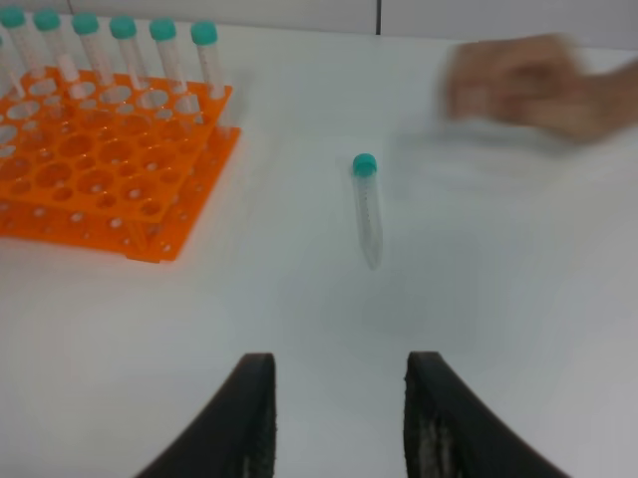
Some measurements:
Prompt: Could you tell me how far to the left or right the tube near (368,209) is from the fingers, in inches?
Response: right 1.9 inches

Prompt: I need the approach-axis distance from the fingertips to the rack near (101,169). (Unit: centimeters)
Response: ~36.6 centimeters

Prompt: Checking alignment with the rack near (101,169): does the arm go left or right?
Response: left

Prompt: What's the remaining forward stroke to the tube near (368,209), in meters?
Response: ~0.372 meters

